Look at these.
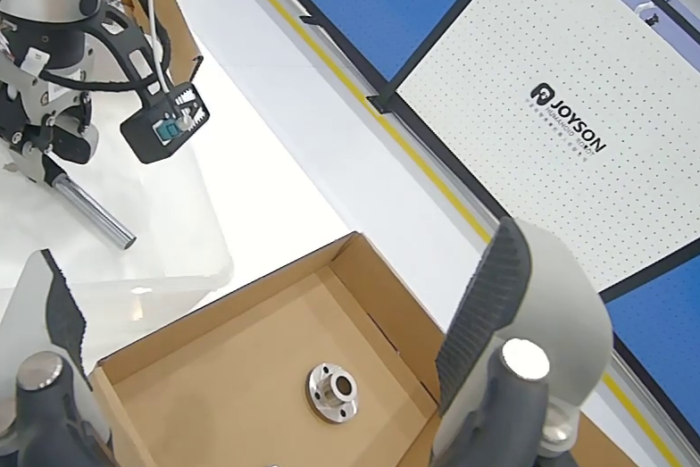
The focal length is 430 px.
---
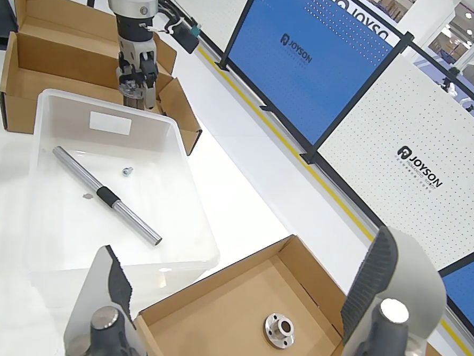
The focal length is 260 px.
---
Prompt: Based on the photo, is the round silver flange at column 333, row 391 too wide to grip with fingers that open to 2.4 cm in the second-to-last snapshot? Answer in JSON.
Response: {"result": true}

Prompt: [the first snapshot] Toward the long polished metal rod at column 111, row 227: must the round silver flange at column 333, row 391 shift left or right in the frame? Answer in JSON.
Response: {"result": "left"}

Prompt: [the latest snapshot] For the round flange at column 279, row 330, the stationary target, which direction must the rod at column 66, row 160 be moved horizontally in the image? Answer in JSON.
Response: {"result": "right"}

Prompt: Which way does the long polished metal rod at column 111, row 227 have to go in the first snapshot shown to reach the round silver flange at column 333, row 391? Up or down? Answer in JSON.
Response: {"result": "down"}

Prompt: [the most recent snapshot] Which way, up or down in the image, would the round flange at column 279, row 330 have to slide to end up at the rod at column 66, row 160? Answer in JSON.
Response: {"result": "up"}

